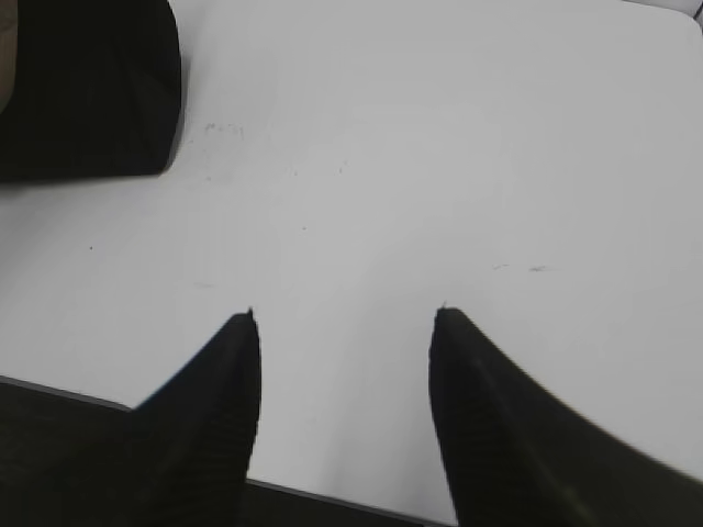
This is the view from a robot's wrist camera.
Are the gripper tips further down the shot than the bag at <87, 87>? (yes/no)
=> Yes
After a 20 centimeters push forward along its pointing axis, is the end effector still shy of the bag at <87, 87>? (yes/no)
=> Yes
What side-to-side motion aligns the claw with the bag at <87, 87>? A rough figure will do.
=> 17 centimeters left
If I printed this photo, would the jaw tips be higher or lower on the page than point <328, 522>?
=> Higher
